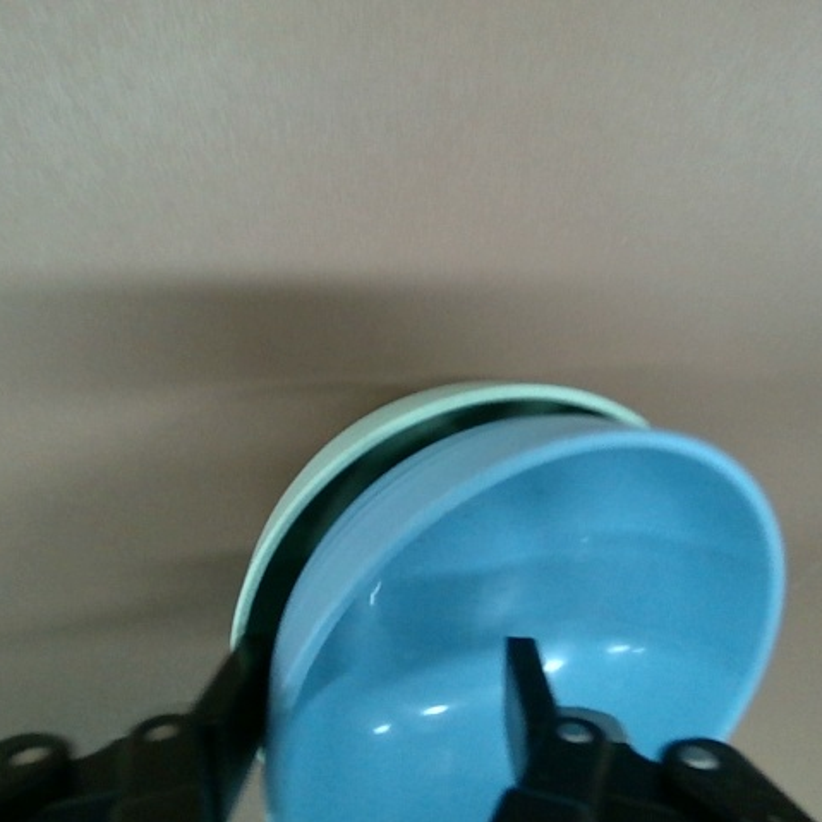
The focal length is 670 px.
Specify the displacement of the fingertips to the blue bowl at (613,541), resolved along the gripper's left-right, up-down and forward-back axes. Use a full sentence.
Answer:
To land the fingertips on the blue bowl at (613,541), translate the gripper 67mm to the right, 21mm up and 44mm forward.
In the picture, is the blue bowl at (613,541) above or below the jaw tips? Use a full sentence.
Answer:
The blue bowl at (613,541) appears above the jaw tips in the picture.
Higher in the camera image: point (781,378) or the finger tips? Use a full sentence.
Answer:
Point (781,378) is higher in the camera image.
